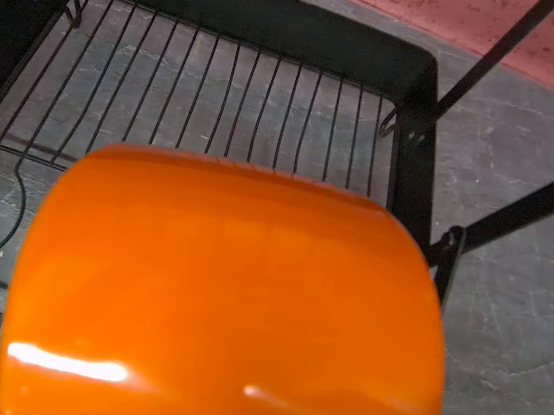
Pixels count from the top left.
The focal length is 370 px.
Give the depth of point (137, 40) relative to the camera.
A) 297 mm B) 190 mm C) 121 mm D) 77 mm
A)
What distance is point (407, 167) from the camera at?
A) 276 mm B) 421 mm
A)
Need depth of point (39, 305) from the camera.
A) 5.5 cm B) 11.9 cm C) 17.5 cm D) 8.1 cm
A)
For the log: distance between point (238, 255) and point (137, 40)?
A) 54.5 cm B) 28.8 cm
B)
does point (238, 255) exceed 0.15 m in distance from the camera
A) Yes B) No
B)
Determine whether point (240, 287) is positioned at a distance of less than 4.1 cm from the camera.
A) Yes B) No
B)
